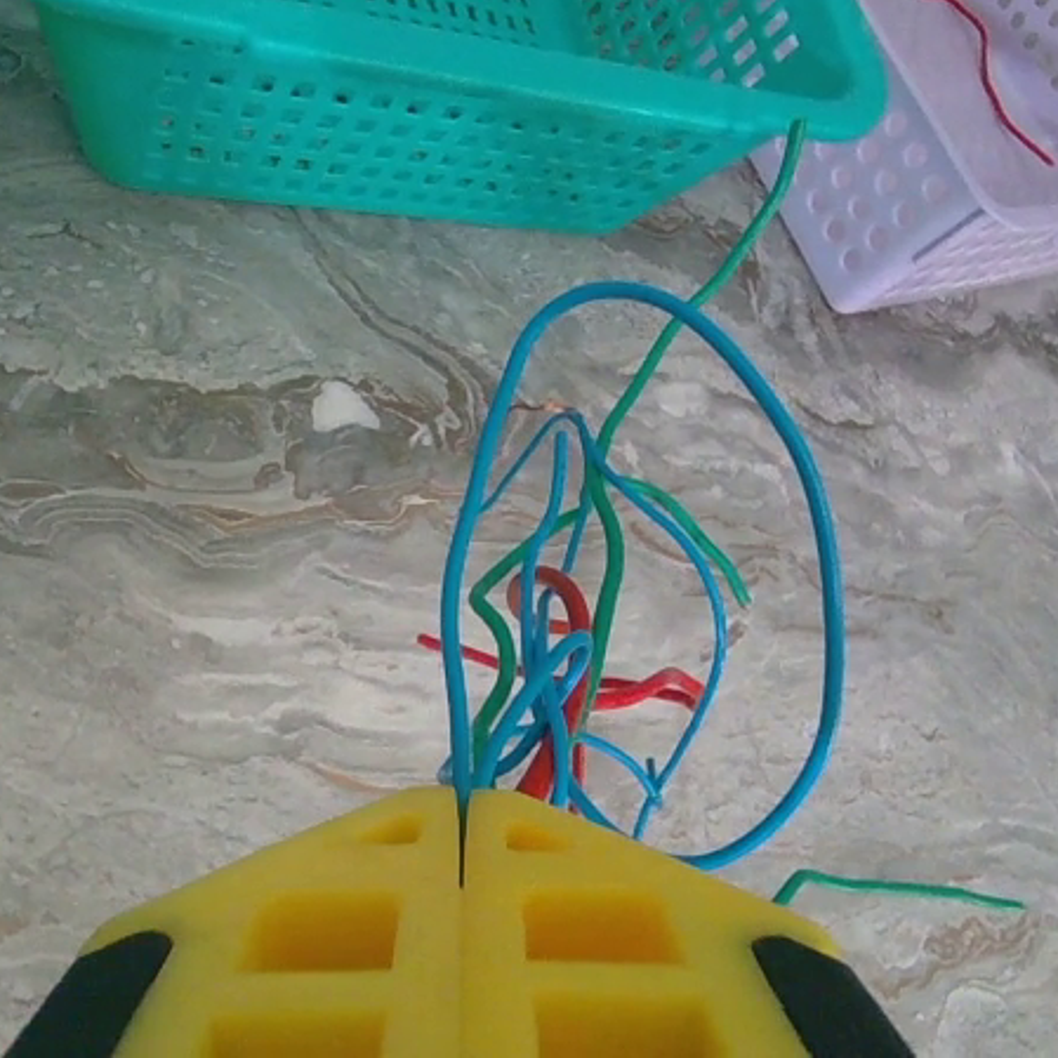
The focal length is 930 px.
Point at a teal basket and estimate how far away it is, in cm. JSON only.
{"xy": [547, 78], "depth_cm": 22.6}
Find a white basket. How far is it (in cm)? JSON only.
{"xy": [931, 208], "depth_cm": 33.8}
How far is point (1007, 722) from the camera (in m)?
0.34
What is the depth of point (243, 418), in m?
0.28
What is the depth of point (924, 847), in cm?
30.8
